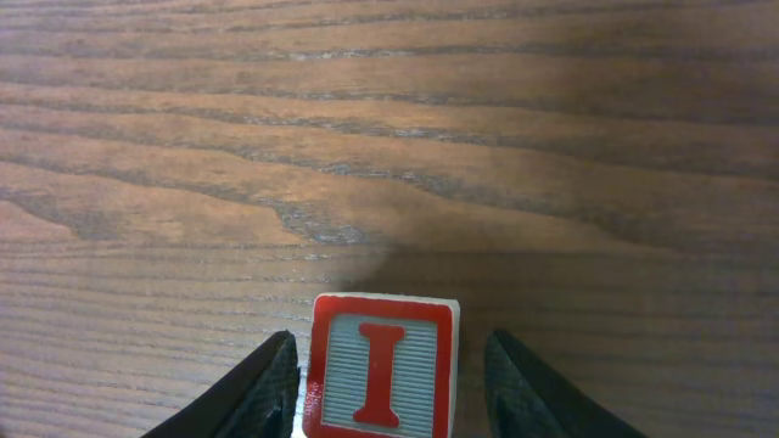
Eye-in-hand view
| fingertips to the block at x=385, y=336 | 0.0 cm right, 1.6 cm up, 0.9 cm back. |
